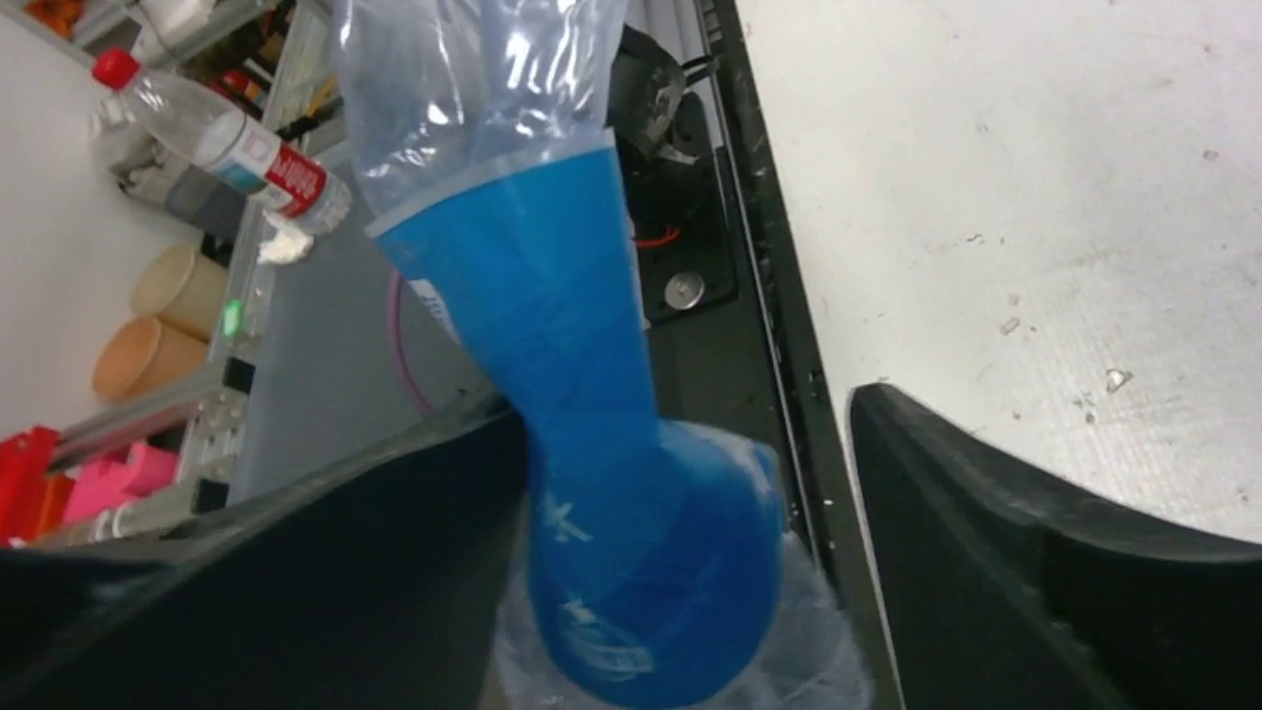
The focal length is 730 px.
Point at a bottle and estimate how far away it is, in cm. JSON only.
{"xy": [198, 123], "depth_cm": 63.9}
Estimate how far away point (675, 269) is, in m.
0.52
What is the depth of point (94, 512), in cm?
72.1
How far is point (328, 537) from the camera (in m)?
0.07
